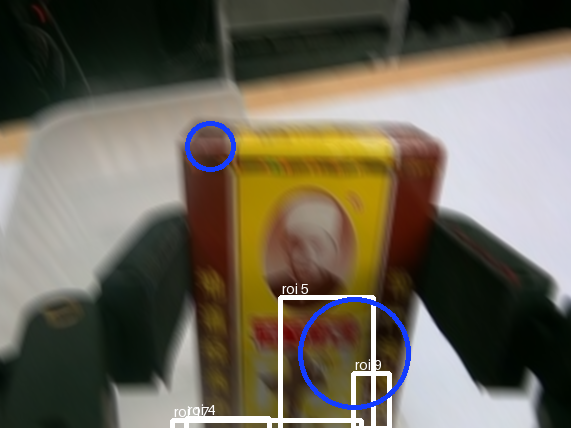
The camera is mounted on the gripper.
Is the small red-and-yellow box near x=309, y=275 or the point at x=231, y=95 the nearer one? small red-and-yellow box near x=309, y=275
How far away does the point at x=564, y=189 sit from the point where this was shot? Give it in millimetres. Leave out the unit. 315
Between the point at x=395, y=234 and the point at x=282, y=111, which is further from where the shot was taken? point at x=282, y=111
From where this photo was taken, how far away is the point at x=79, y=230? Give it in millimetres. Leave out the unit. 226
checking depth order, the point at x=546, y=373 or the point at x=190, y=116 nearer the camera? point at x=546, y=373
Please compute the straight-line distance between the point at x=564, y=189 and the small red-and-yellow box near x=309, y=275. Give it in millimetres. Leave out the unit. 313
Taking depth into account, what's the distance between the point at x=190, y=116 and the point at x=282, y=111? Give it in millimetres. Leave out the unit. 157
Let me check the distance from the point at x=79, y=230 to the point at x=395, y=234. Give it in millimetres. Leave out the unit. 202
